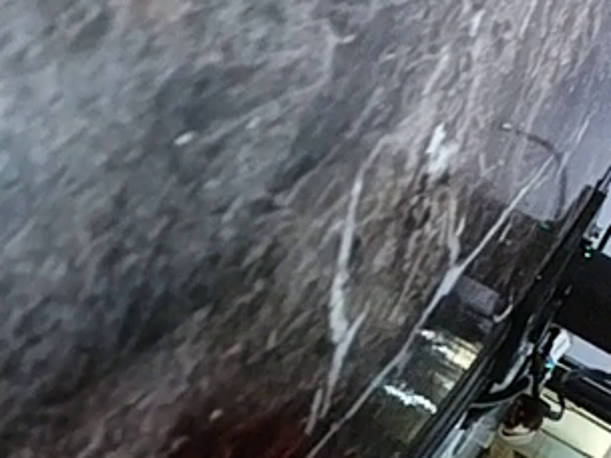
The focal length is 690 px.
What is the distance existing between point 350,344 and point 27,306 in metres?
0.097

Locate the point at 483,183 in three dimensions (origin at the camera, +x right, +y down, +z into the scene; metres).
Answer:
(0.049, -0.013, 0.187)

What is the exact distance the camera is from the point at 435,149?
13.8 cm

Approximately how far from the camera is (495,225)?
22.7 centimetres

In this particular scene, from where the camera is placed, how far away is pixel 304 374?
0.133 meters

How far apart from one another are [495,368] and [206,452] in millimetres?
343

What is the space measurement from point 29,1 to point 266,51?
0.033 meters

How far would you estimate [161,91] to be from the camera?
0.063m

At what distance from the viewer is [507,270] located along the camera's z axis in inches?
11.52

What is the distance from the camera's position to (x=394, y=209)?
0.440 ft

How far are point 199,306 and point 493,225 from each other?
0.157 metres

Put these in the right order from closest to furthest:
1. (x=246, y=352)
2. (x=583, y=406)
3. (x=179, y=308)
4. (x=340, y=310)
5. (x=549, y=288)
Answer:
1. (x=179, y=308)
2. (x=246, y=352)
3. (x=340, y=310)
4. (x=549, y=288)
5. (x=583, y=406)

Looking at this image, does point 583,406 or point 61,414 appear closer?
point 61,414

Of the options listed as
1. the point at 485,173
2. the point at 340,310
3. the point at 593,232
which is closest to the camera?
the point at 340,310

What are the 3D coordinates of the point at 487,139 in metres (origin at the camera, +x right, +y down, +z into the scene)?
(0.046, -0.023, 0.171)

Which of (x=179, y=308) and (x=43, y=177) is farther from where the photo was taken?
(x=179, y=308)

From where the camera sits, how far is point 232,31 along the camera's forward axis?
6.8cm

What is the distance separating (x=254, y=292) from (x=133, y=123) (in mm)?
42

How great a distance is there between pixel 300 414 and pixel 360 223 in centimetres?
4.7

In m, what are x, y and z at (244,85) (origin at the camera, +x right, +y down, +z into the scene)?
(-0.007, -0.016, 0.074)

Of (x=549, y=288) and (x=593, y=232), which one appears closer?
(x=549, y=288)

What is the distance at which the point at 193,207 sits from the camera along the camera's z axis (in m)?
0.076

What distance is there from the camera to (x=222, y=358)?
3.90 inches
